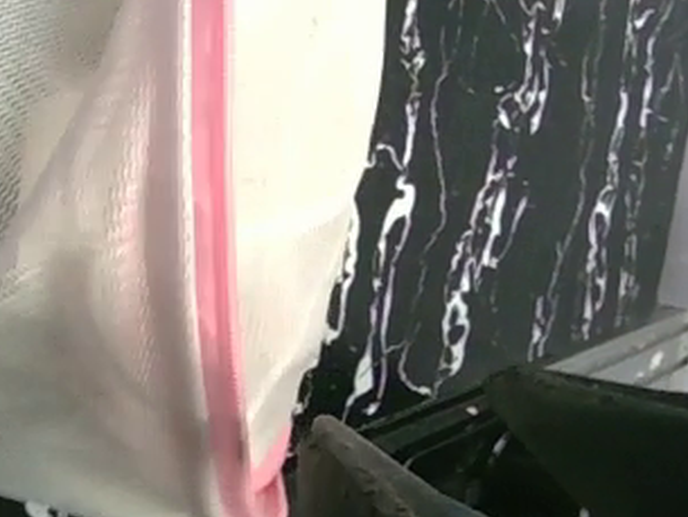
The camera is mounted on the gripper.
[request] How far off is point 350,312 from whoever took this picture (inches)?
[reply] 16.5 inches
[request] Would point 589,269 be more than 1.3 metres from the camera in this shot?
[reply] no
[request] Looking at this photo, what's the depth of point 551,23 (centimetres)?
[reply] 51.1 centimetres
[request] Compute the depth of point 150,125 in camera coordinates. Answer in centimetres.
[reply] 14.4 centimetres
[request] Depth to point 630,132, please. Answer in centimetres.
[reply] 62.1 centimetres
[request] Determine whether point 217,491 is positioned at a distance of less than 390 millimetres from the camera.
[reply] yes
